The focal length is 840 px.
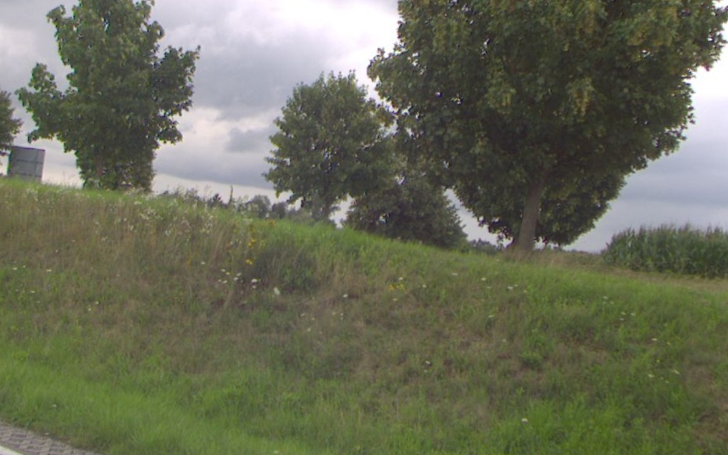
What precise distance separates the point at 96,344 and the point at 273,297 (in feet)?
6.66

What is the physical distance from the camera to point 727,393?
667cm

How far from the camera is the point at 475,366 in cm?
762

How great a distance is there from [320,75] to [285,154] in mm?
4351

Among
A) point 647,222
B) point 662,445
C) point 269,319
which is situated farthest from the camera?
point 647,222

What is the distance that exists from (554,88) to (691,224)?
15665mm

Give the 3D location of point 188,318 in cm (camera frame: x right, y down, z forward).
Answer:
(-200, 99, 934)

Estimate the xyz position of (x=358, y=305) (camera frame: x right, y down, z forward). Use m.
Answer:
(-0.07, 0.80, 8.85)

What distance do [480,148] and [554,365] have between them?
10718 mm

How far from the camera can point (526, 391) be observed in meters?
7.14

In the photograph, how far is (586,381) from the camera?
7034mm

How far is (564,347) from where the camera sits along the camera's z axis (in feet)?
24.8

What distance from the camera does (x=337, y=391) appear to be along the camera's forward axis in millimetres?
7560

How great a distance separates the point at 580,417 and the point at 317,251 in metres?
4.13

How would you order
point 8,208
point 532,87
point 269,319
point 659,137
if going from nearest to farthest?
point 269,319
point 8,208
point 532,87
point 659,137

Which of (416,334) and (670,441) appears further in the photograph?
(416,334)

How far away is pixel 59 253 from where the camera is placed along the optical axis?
37.2ft

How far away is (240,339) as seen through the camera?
343 inches

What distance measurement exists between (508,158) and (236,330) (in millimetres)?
10968

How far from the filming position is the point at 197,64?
22.2m

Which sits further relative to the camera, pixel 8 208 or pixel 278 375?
pixel 8 208

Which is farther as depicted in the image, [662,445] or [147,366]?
[147,366]

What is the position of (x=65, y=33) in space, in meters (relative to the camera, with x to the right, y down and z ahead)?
(-7.63, -4.78, 20.80)
